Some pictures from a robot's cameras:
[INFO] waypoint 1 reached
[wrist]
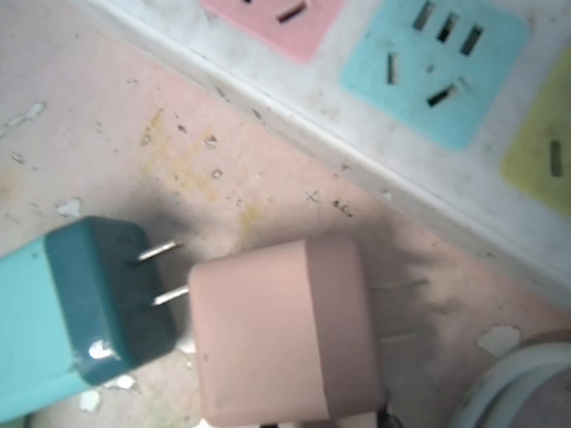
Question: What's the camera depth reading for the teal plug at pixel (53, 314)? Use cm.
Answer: about 9.7 cm

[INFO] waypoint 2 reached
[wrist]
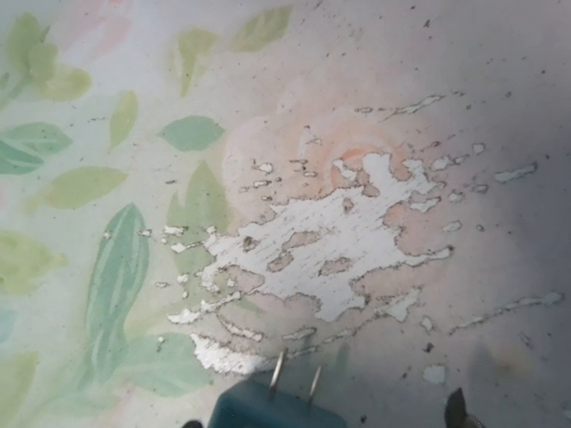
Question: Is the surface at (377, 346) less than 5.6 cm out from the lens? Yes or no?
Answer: no

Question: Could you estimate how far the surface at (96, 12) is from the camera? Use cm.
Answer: about 17.8 cm

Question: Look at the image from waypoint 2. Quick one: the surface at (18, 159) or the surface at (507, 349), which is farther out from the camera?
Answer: the surface at (18, 159)

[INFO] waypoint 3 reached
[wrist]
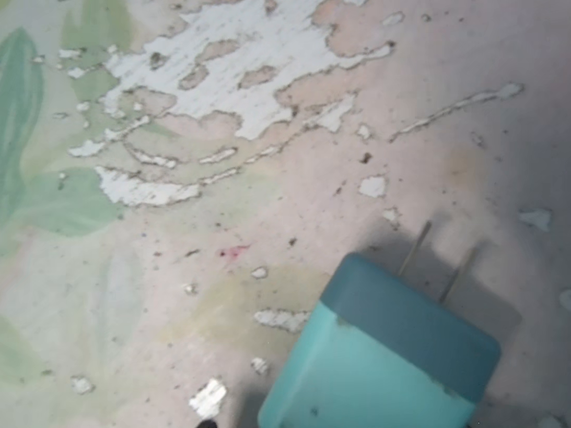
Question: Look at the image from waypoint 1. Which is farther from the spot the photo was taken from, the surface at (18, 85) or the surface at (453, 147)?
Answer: the surface at (18, 85)

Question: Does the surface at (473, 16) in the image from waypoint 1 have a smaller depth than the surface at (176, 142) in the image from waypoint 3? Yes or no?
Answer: yes

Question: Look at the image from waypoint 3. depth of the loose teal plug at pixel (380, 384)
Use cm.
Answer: about 7.4 cm

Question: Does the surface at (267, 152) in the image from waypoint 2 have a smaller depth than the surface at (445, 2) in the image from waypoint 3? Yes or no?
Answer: no

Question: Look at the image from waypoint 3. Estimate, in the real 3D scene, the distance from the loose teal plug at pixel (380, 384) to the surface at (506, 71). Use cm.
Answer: about 9.2 cm

